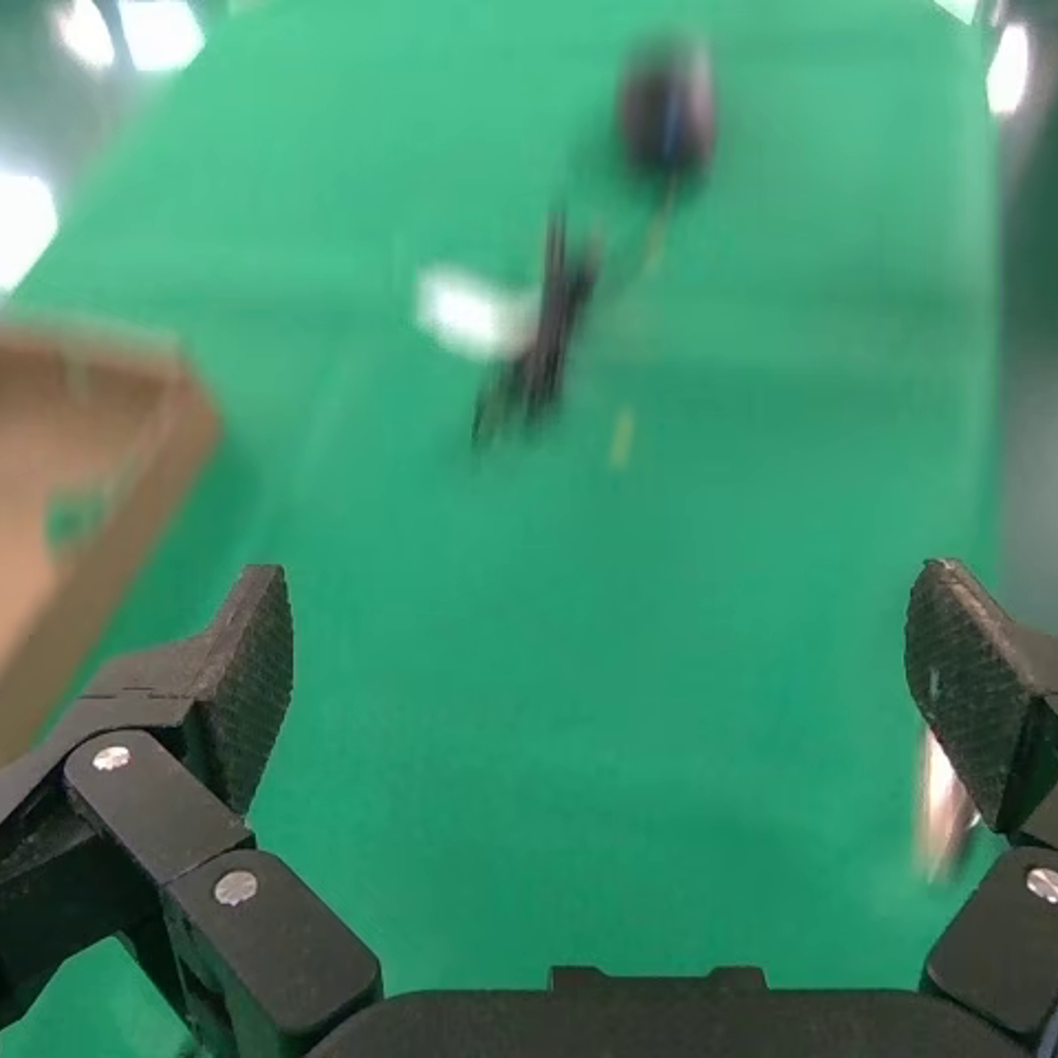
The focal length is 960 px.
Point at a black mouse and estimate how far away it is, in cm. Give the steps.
Position in the image: (666, 98)
Endpoints: (620, 110), (715, 110)
Size in the image = 715 − 620 = 95 px
Actual size ≈ 5.6 cm
Distance from the camera = focal length × actual size ÷ size in the image = 960 × 5.6 ÷ 95 = 56.6 cm
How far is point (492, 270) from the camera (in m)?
0.563
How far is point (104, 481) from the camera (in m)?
0.500
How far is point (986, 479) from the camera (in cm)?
45.1
